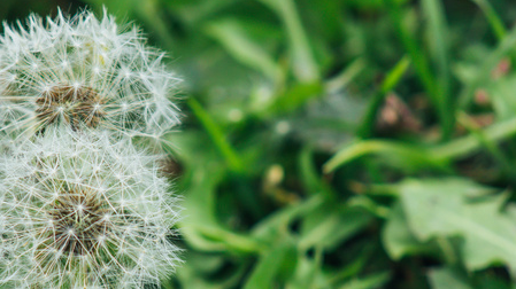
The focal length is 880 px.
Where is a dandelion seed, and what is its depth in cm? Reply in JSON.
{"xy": [68, 83], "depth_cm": 18.1}
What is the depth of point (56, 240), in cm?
17.2
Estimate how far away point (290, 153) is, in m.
0.277
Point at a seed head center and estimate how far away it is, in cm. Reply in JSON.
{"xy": [70, 106], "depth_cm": 18.0}
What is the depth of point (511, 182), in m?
0.262
